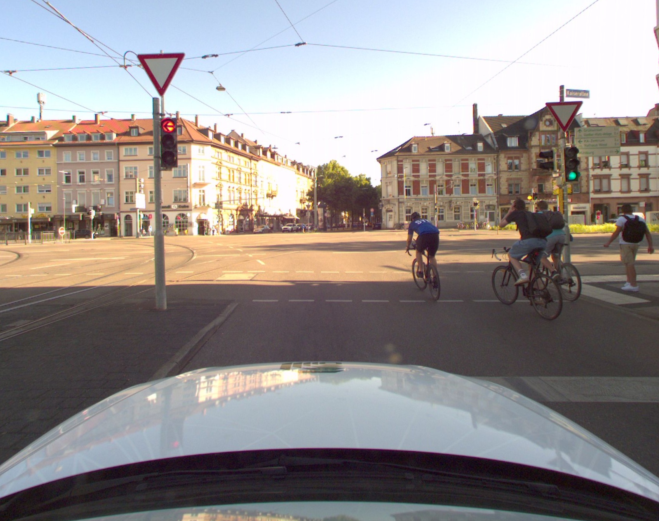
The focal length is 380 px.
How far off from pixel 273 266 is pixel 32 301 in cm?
627

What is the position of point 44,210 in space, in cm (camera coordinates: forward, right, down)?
(5529, -4433, -755)

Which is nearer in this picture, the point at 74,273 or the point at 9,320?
the point at 9,320

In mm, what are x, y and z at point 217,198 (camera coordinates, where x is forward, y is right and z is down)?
(59921, -18414, -10076)

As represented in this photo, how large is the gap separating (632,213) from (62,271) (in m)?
14.7

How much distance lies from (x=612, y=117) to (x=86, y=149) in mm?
82743

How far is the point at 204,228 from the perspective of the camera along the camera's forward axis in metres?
55.2

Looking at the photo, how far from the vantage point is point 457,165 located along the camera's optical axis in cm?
5771

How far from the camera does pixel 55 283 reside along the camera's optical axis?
362 inches

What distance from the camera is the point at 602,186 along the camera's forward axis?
194ft

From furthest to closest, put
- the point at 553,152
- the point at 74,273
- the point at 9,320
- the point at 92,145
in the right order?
the point at 92,145 > the point at 74,273 > the point at 553,152 > the point at 9,320

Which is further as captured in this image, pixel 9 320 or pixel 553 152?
pixel 553 152

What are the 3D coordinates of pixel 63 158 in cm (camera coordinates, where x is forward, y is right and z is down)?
(5473, -4136, -1561)

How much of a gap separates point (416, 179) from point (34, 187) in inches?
2322

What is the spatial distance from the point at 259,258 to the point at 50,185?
5854 cm

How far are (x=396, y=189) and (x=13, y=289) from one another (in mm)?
53350

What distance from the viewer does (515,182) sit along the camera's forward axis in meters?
58.2

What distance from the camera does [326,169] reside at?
2657 inches

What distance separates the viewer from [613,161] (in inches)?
2303

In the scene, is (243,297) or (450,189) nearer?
(243,297)

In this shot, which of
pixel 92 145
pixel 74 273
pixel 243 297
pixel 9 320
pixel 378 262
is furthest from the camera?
pixel 92 145

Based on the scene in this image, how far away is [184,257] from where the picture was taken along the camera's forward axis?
604 inches

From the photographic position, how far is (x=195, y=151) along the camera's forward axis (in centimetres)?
5549
